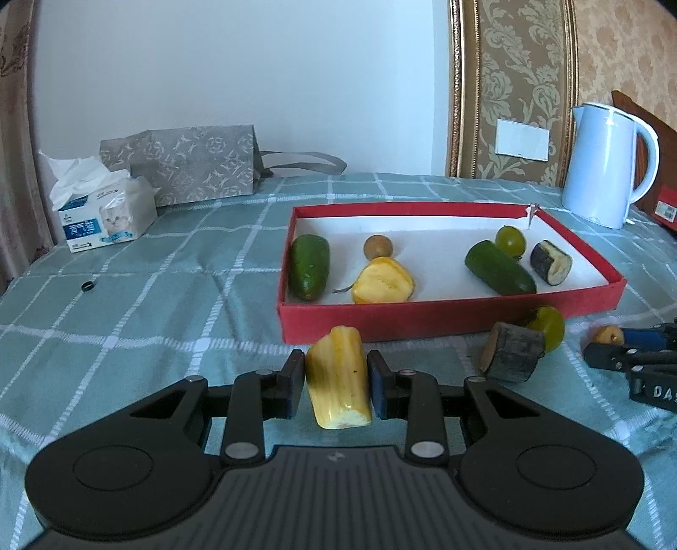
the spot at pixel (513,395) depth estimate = 8.0 centimetres.
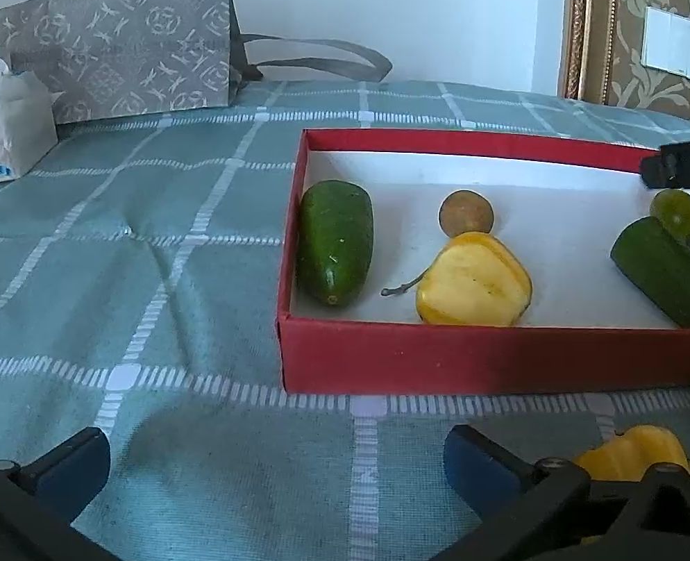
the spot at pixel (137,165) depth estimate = 35.4 centimetres.
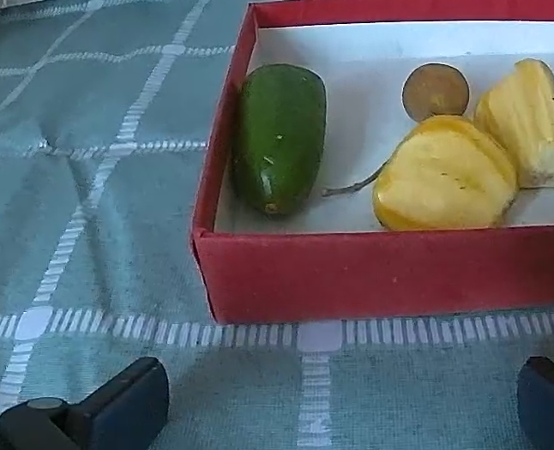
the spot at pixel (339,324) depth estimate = 18.4 centimetres.
